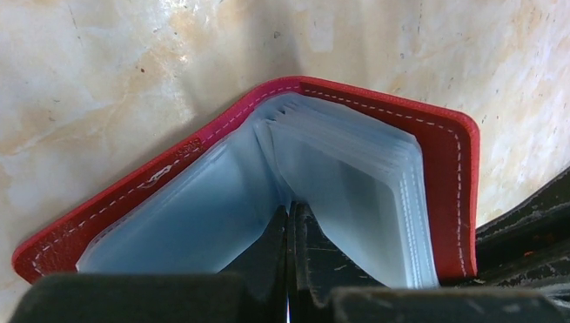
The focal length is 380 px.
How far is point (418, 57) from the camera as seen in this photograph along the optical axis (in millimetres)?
175

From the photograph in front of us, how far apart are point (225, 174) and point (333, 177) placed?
0.113 ft

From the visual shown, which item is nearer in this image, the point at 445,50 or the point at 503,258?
the point at 503,258

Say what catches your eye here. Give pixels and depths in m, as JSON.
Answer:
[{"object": "dark red card holder", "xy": [453, 182], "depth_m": 0.092}]

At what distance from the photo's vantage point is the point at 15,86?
3.41 inches

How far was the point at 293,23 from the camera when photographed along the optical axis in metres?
0.126

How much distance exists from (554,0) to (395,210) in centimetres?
24.4

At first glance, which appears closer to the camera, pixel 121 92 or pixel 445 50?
pixel 121 92

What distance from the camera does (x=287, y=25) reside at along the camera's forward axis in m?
0.125

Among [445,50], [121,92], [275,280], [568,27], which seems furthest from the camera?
[568,27]

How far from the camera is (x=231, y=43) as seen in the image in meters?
0.115

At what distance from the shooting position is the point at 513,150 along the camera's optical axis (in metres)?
0.293

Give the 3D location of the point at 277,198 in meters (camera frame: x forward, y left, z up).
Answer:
(0.137, 0.003, -0.014)

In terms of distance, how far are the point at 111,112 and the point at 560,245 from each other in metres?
0.133

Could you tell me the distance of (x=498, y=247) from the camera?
0.116 metres

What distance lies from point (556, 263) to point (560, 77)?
27.2 centimetres

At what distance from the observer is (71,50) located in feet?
0.298

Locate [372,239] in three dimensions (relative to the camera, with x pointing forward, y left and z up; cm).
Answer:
(11.1, -2.6, -2.3)
